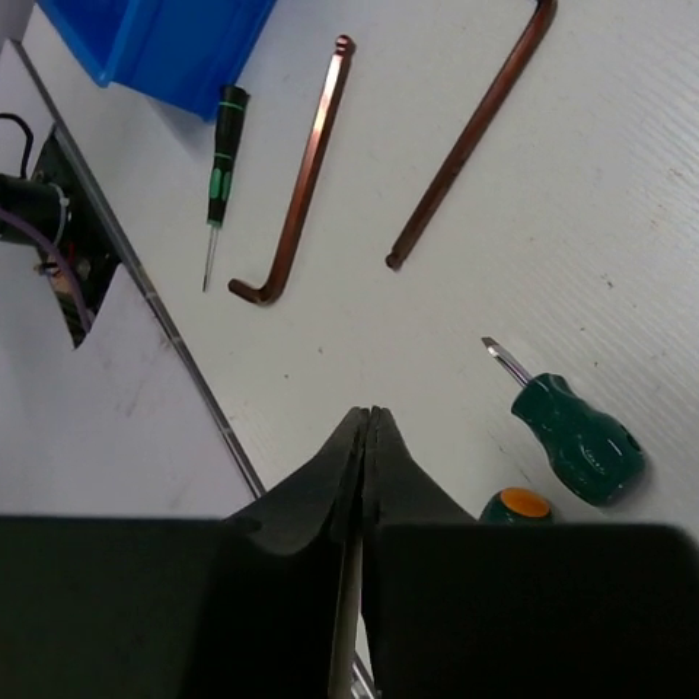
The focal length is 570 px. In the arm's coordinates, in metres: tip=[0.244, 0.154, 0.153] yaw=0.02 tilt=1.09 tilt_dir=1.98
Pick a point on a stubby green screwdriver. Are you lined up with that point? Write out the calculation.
Stubby green screwdriver: at (596, 457)
Where the gripper would land if it went straight down: (543, 415)
Gap right in the image ≈ 0.024 m
Gap up in the image ≈ -0.016 m
Image right, in the arm's axes = (cos(yaw), sin(yaw)) = (cos(0.02), sin(0.02)) = (1.000, 0.020)
Image up, in the arm's axes = (-sin(yaw), cos(yaw)) = (-0.020, 1.000)
Move = gap right × image right + gap up × image up = 0.024 × (1.000, 0.020) + (-0.016) × (-0.020, 1.000) = (0.024, -0.016) m
Goal = tip + move = (0.244, 0.154) + (0.024, -0.016) = (0.268, 0.138) m
Length of the move = √(0.024² + (-0.016)²) = 0.029 m
Lined up (within 0.02 m)? 0.029 ≥ 0.02, so no
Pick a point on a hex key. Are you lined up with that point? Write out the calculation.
Hex key: at (267, 294)
Where the gripper would land if it went straight down: (543, 415)
Gap right in the image ≈ -0.196 m
Gap up in the image ≈ 0.076 m
Image right, in the arm's axes = (cos(yaw), sin(yaw)) = (cos(0.02), sin(0.02)) = (1.000, 0.020)
Image up, in the arm's axes = (-sin(yaw), cos(yaw)) = (-0.020, 1.000)
Move = gap right × image right + gap up × image up = -0.196 × (1.000, 0.020) + 0.076 × (-0.020, 1.000) = (-0.198, 0.072) m
Goal = tip + move = (0.244, 0.154) + (-0.198, 0.072) = (0.046, 0.226) m
Length of the move = √((-0.198)² + 0.072²) = 0.211 m
Lined up (within 0.02 m)? 0.211 ≥ 0.02, so no
